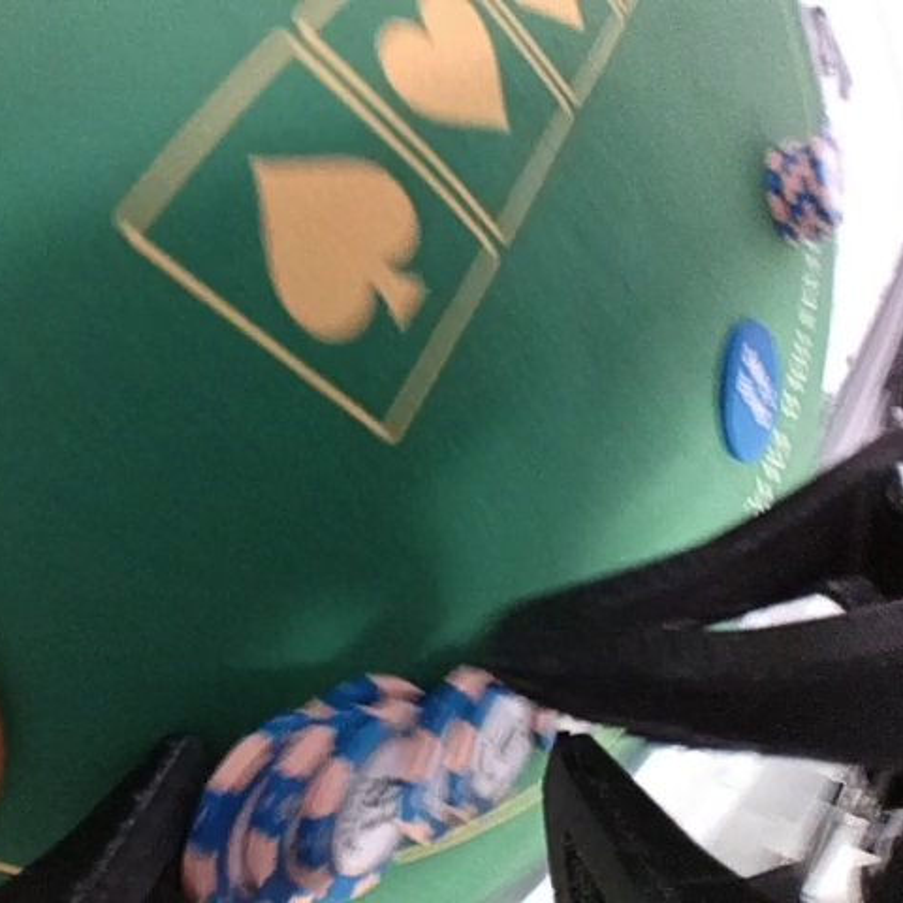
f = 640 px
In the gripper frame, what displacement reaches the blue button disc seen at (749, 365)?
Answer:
right by 12.3 cm, up by 3.0 cm and forward by 11.8 cm
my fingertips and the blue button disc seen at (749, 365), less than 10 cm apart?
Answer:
no
